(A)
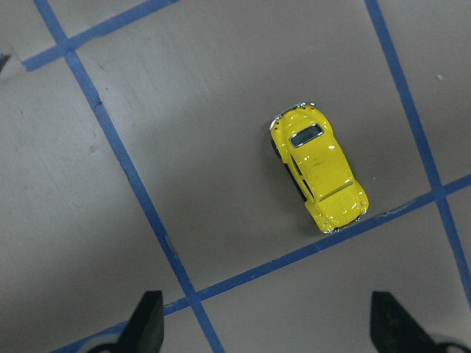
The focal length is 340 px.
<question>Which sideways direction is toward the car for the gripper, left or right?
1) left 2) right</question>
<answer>2)</answer>
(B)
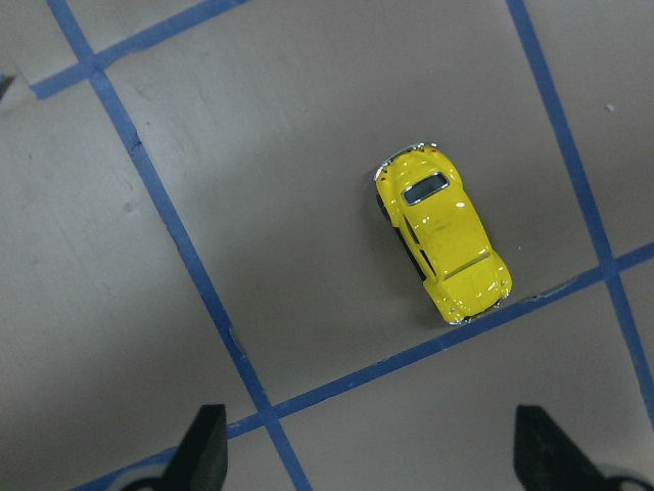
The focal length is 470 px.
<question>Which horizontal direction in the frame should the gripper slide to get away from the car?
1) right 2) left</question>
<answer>2)</answer>
